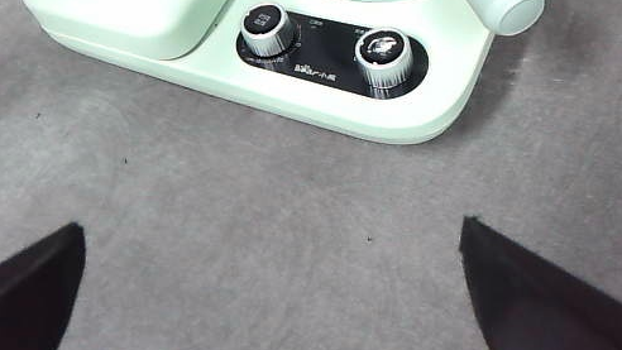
Tell me if the knob at (382, 48) is further right than the fingers. (yes/no)
Answer:
Yes.
Along the approach direction, how far must the gripper still advance to reach the knob at (382, 48)?
Answer:
231mm.
